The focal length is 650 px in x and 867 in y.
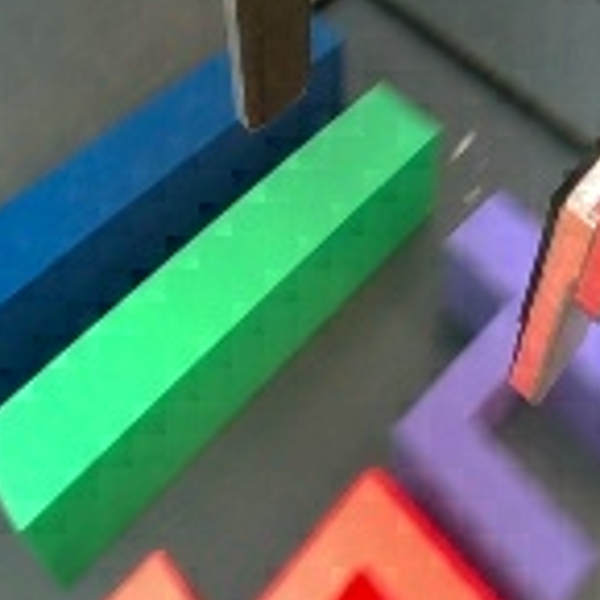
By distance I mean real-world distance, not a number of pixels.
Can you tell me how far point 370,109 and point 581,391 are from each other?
0.425ft

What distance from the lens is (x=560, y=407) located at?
0.796ft

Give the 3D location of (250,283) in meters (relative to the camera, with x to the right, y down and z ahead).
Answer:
(-0.018, -0.004, 0.245)

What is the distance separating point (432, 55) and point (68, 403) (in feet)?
0.815

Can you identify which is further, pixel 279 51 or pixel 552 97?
pixel 552 97

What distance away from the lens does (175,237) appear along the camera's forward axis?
0.975 feet

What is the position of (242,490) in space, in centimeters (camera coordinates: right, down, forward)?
(-2.2, 5.4, 24.4)

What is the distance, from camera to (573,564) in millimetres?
189

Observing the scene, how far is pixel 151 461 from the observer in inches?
9.22

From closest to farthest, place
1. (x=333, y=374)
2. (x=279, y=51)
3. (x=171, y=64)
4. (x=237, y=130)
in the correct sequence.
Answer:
(x=279, y=51) → (x=333, y=374) → (x=237, y=130) → (x=171, y=64)

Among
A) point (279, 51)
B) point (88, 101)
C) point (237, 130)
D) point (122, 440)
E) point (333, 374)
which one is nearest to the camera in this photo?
point (279, 51)

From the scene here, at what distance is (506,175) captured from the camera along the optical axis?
318 mm

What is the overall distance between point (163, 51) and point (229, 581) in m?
0.215

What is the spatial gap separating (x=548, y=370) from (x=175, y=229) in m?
0.196

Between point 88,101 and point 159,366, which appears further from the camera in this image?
point 88,101

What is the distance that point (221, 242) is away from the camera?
0.842 ft

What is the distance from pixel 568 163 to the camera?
31.9cm

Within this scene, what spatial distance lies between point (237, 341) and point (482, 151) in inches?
6.27

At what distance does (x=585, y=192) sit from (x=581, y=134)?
0.235 meters

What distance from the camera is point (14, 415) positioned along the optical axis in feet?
0.734

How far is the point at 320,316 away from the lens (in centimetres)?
27.8

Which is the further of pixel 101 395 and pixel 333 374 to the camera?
pixel 333 374

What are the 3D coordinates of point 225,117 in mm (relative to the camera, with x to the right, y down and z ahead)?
(-32, -60, 294)
